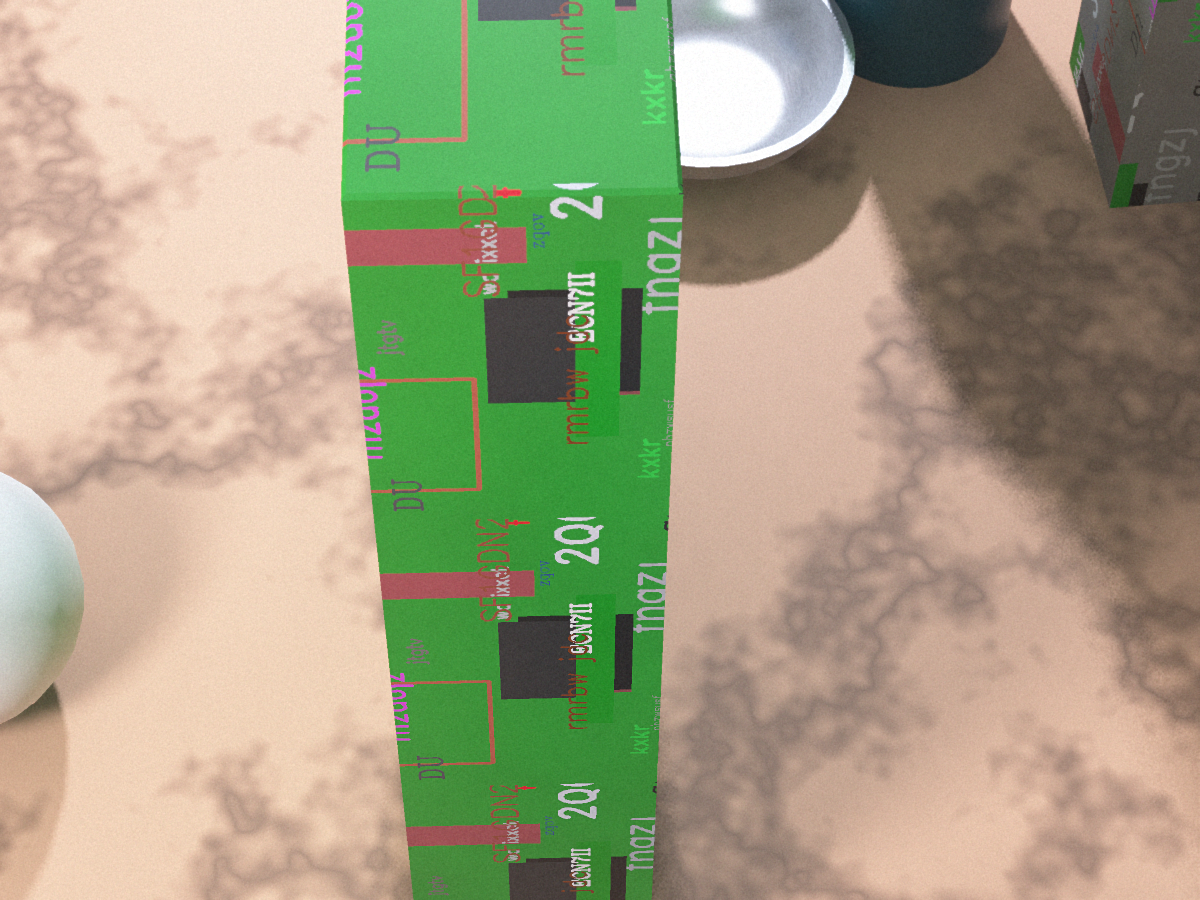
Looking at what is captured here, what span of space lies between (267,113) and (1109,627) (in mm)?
286

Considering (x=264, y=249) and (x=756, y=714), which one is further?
(x=264, y=249)

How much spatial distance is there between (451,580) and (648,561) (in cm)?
3.6

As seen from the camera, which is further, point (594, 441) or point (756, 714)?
point (756, 714)

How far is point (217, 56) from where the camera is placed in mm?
846

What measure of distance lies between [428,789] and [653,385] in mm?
143

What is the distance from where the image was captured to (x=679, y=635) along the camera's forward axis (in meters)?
0.731

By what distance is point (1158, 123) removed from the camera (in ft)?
2.576

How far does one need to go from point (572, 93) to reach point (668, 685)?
29.7 cm

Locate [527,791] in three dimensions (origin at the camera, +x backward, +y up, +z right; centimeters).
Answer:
(-59.0, -7.0, -1.5)

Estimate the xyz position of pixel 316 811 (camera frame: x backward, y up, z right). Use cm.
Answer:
(-70.1, -8.8, -6.9)

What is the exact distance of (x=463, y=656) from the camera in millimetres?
546

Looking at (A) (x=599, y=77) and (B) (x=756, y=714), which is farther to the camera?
(B) (x=756, y=714)

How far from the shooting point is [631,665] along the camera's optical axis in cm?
55.0

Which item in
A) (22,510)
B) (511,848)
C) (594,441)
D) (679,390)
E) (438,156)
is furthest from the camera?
(679,390)

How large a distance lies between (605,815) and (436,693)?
0.200 ft

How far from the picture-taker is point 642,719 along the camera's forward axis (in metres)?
0.567

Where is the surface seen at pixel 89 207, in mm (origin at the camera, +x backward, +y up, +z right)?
(-812, 69, -144)

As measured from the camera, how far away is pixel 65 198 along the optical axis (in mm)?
814

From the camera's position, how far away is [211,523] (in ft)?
2.459

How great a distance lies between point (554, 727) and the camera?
0.569 m

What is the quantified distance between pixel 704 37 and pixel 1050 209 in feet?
0.377

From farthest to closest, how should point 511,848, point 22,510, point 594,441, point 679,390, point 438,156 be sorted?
point 679,390, point 22,510, point 511,848, point 594,441, point 438,156
